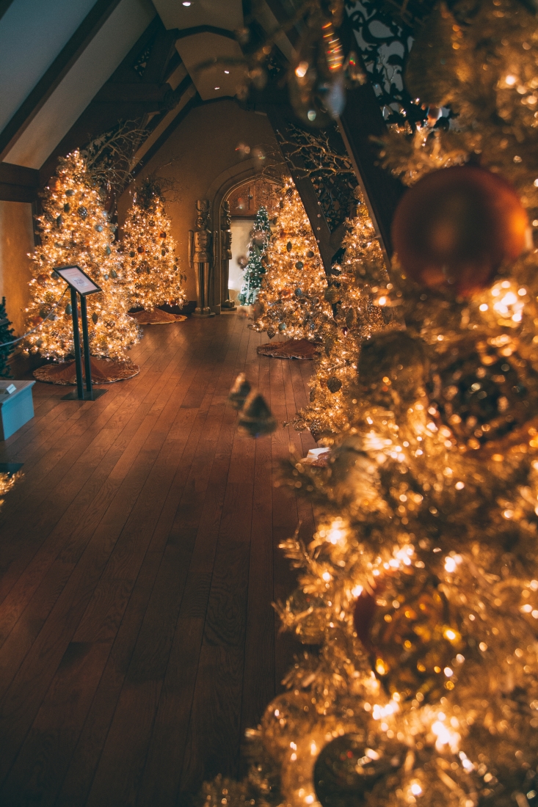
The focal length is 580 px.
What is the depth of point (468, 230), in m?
0.92
